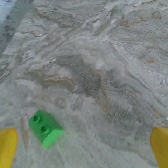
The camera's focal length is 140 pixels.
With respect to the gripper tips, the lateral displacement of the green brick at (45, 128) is 41 mm to the left.
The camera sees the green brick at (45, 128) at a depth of 151 mm.
